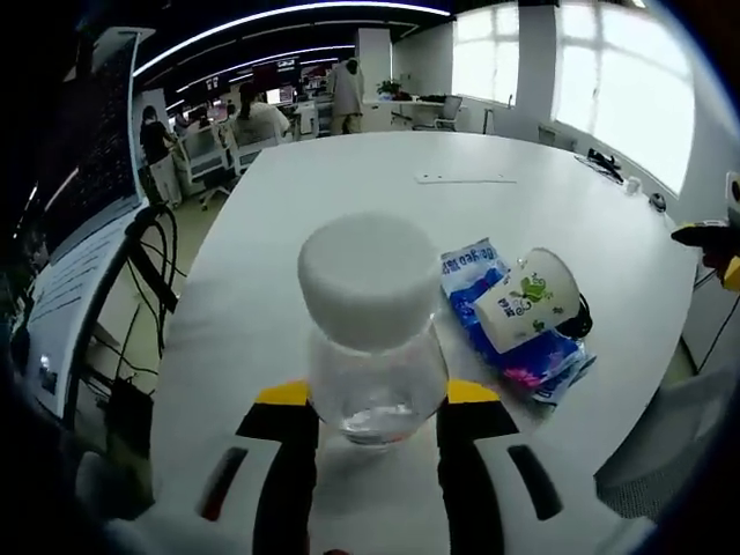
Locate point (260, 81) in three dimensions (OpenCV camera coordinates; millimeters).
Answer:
(-1466, -2439, 2089)

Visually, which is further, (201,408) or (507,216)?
(507,216)

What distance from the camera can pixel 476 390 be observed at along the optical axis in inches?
3.32

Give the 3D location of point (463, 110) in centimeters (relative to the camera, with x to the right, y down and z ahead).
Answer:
(129.3, -246.3, 289.1)

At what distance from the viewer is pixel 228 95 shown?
2023 mm

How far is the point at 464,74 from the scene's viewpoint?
3.01m

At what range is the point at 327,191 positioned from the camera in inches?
18.64

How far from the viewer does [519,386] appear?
0.17 metres

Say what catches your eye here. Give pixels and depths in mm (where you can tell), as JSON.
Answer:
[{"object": "jar", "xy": [372, 335]}, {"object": "packet", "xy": [474, 286], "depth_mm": 239}, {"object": "cup", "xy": [526, 300], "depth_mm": 158}, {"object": "table", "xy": [382, 195], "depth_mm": 450}]

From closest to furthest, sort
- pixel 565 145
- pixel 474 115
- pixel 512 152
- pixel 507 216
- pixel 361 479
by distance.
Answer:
pixel 361 479, pixel 507 216, pixel 512 152, pixel 565 145, pixel 474 115

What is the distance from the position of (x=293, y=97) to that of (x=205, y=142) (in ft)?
4.50

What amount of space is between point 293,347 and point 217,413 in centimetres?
10.7

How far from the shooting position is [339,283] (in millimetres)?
45

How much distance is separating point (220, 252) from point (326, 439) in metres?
0.33

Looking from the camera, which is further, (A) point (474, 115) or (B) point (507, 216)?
(A) point (474, 115)

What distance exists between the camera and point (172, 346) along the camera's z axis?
0.21 metres

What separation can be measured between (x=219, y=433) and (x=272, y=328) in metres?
0.13

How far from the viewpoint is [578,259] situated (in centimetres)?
31.2
